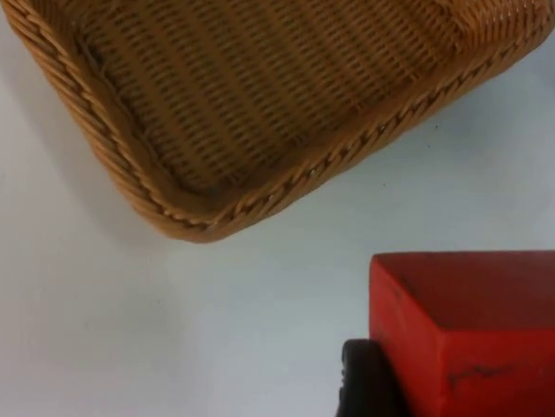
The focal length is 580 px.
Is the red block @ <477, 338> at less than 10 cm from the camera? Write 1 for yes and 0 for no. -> 1
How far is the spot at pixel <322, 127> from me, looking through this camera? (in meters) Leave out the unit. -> 0.36
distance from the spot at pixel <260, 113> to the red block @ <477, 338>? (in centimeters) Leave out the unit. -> 29
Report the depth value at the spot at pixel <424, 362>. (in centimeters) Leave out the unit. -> 8
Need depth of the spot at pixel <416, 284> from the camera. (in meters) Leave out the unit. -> 0.10
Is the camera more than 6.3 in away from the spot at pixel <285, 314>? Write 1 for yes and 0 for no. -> 1
